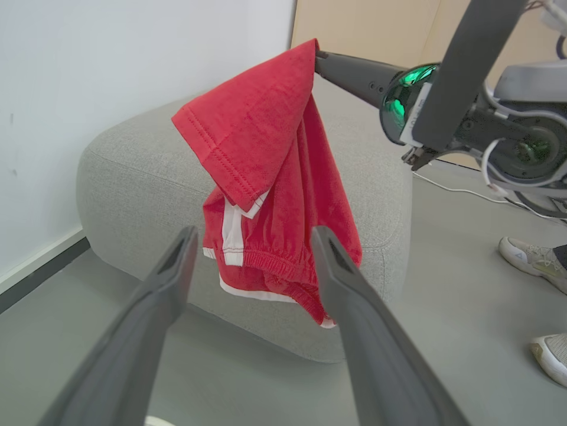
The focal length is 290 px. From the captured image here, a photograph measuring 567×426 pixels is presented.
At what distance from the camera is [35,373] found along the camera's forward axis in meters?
0.41

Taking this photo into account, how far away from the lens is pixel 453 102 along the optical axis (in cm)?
17.1

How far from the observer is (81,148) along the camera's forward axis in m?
0.55

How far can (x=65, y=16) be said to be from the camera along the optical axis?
448 millimetres

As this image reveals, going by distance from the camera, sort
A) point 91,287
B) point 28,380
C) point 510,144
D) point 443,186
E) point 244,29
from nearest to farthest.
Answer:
point 510,144 < point 28,380 < point 91,287 < point 244,29 < point 443,186

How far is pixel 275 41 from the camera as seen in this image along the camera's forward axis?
1271 mm

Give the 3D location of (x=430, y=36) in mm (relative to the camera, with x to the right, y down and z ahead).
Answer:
(562, -673, 1144)

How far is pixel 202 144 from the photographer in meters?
0.18

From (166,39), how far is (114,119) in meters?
0.24

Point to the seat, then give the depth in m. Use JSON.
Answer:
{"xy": [140, 160], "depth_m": 0.411}

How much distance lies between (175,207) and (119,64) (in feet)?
1.35

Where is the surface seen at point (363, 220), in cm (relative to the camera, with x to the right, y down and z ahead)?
(10.4, 1.0, 38.1)

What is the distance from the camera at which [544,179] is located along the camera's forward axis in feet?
0.59

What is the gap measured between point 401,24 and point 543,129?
1218 millimetres

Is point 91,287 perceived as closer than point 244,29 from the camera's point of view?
Yes

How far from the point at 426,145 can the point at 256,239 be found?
122 millimetres

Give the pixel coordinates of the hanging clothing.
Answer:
(264, 154)

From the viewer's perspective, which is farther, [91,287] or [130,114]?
[130,114]

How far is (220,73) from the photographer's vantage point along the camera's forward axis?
0.95 metres
